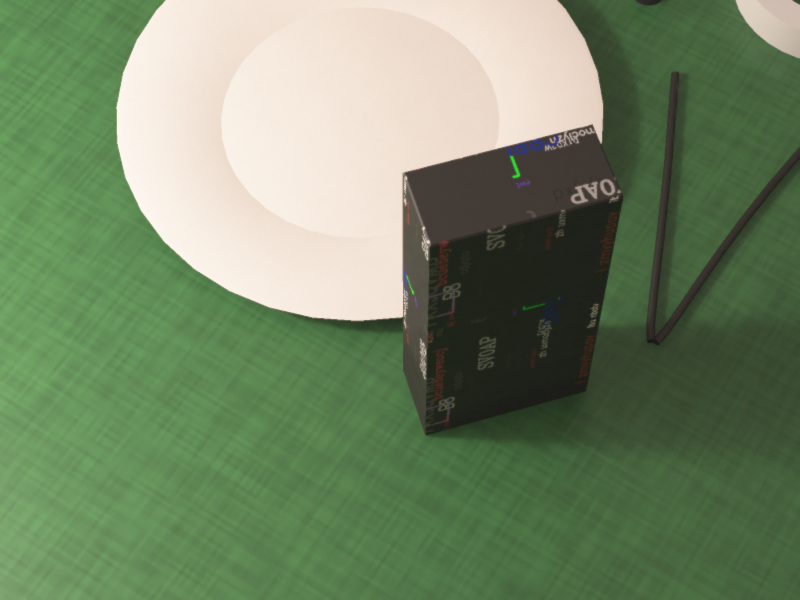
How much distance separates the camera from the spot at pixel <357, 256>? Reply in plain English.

Maybe 99.1 cm.

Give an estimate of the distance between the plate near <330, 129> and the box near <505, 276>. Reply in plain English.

Around 24.1 cm, point to point.

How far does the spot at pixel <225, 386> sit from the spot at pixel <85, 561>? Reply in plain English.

approx 11.5 cm

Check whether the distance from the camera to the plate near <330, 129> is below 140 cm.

yes

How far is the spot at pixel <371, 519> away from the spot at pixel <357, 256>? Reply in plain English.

The distance is about 14.7 cm.

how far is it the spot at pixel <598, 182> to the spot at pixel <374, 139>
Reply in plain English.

I get 25.6 cm.

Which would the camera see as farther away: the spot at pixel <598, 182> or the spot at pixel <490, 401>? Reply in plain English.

It's the spot at pixel <490, 401>.

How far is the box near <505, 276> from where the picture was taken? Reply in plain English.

Looks like 82.6 cm.

